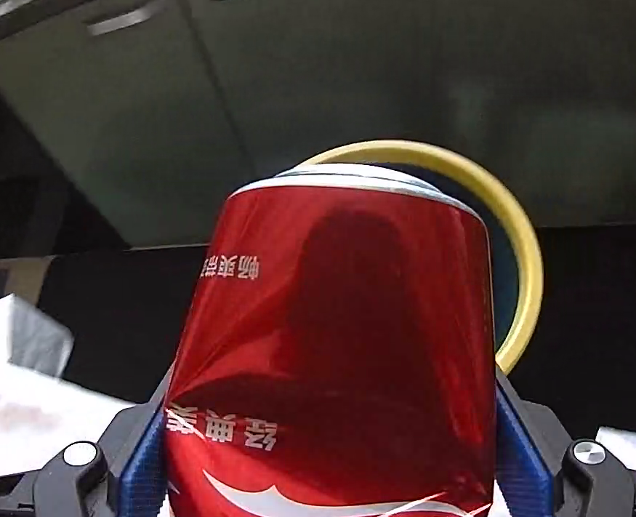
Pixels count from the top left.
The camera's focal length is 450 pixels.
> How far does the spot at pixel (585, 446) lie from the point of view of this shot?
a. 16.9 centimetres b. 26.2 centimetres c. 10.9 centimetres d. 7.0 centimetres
d
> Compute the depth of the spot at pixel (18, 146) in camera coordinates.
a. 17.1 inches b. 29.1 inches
b
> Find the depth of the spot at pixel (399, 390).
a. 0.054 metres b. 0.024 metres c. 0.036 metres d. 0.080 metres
d
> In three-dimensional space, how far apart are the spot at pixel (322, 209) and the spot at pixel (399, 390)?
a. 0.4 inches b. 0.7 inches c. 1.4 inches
c
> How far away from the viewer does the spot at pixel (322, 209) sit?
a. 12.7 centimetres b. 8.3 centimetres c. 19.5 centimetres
b
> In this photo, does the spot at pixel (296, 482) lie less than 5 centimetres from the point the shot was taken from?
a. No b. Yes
a
